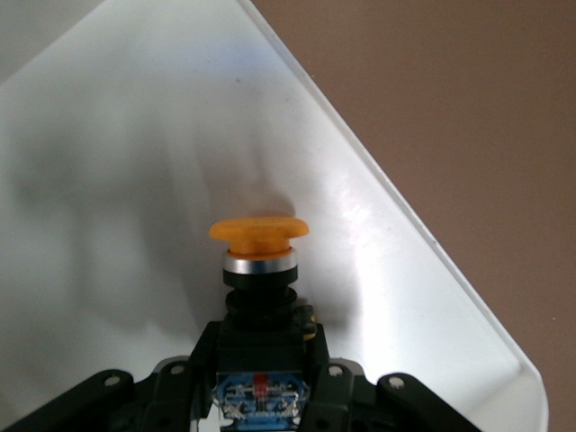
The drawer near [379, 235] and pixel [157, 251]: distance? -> 10.2 cm
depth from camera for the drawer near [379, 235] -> 15.9 cm
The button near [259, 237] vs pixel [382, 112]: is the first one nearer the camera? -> yes
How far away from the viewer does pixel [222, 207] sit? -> 15.8 cm
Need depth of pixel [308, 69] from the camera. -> 16.3 cm
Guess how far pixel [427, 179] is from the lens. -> 17.8 cm
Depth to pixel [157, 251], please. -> 15.9 cm
